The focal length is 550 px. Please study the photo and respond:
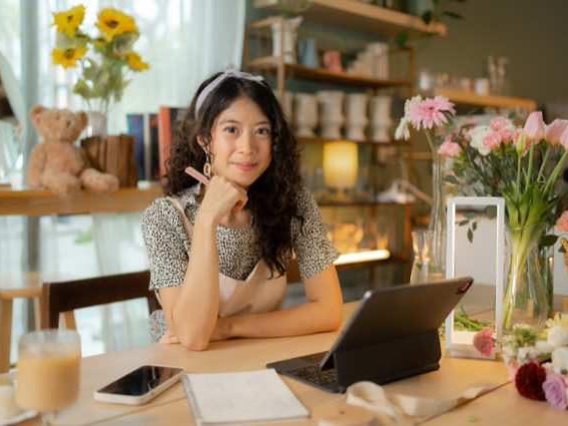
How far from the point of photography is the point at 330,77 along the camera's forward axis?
3148mm

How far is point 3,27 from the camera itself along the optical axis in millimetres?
2230

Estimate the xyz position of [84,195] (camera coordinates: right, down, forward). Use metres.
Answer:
(-0.74, -0.07, 2.07)

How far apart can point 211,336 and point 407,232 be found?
252cm

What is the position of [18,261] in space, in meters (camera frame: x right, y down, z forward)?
(-1.11, 0.20, 2.36)

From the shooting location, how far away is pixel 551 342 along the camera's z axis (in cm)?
84

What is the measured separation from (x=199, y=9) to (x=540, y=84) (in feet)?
11.7

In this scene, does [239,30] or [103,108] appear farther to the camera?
[239,30]

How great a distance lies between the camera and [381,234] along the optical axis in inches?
131

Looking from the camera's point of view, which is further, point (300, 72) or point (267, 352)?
point (300, 72)

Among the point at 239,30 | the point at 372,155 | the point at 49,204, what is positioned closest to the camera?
the point at 49,204

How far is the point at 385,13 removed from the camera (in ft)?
10.6

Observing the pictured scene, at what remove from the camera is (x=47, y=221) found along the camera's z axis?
7.98ft

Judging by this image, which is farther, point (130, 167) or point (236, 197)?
point (130, 167)

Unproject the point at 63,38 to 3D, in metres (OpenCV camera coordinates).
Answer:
(-0.79, -0.63, 2.02)

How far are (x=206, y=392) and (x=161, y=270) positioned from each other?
457 mm

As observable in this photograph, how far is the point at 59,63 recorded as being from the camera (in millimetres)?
2016

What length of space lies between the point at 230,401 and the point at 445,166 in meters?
0.78

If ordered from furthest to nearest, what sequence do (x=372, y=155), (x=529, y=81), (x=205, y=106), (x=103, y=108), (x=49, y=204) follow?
(x=529, y=81) → (x=372, y=155) → (x=103, y=108) → (x=49, y=204) → (x=205, y=106)

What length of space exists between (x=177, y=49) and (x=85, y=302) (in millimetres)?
1771

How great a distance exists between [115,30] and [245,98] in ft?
3.13

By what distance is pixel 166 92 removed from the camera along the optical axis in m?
2.71

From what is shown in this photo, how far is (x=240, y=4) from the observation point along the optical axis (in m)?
2.88
